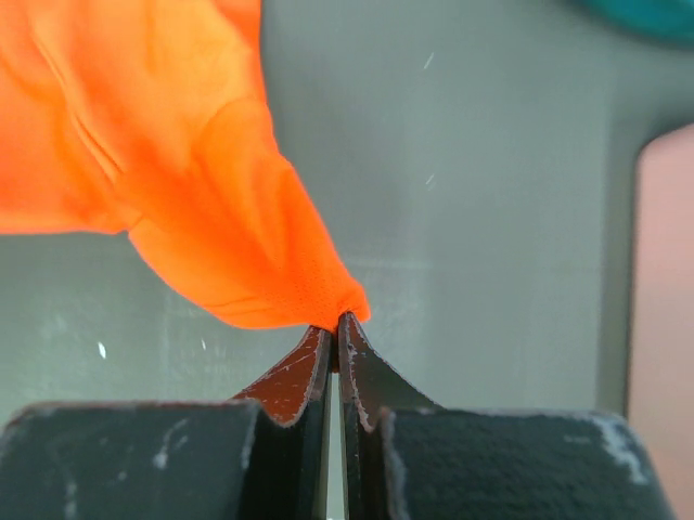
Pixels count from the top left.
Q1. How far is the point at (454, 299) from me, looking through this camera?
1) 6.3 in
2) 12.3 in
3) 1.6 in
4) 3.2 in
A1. 2)

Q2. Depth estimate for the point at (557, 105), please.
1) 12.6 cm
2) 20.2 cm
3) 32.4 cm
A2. 3)

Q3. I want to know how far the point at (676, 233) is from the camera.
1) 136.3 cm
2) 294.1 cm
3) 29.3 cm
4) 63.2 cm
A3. 3)

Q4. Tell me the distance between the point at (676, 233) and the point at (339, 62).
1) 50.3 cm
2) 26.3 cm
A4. 2)

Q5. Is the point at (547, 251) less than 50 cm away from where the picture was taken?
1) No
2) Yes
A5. 2)

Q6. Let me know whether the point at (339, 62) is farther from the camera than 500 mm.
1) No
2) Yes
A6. 1)

